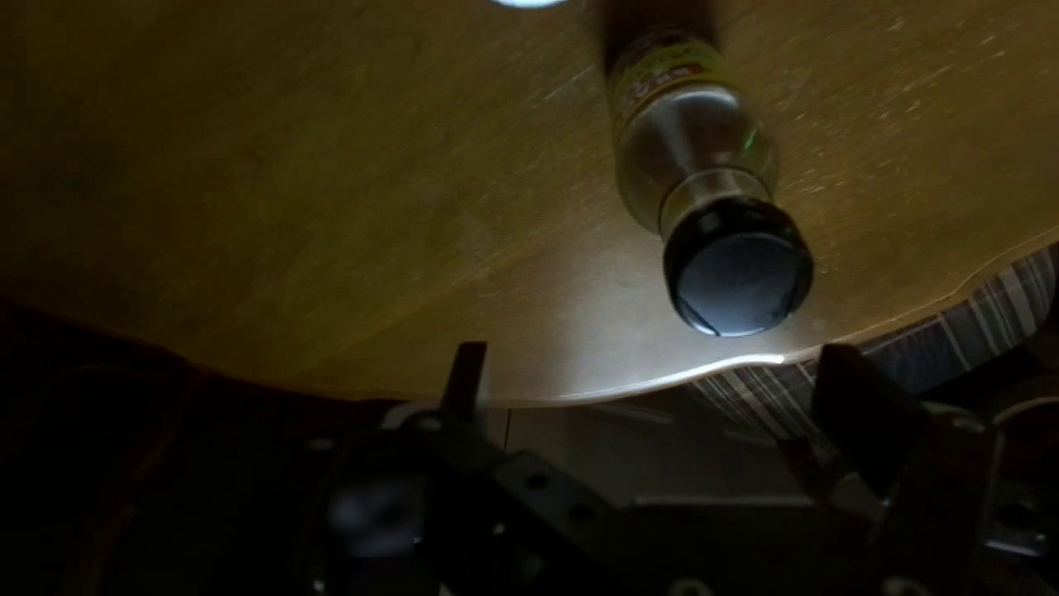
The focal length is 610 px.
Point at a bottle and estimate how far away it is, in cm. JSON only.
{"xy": [697, 164], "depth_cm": 20.9}
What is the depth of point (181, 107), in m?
0.365
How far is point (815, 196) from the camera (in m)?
0.367
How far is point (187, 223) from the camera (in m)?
0.412
